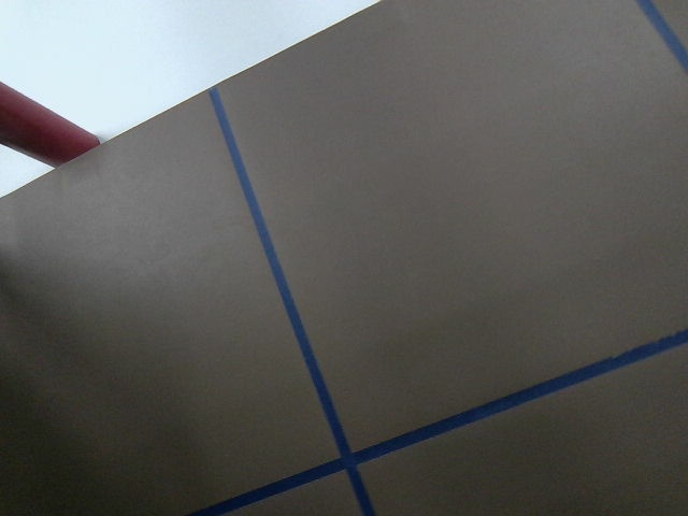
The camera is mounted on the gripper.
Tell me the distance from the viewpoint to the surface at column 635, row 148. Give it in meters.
0.416 m
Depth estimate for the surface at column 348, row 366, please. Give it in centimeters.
44.0 cm
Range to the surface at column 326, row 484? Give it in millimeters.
426 mm
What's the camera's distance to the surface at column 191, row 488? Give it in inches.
17.9 in
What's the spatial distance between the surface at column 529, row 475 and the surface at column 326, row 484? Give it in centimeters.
16.6 cm
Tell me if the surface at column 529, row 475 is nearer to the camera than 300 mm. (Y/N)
N
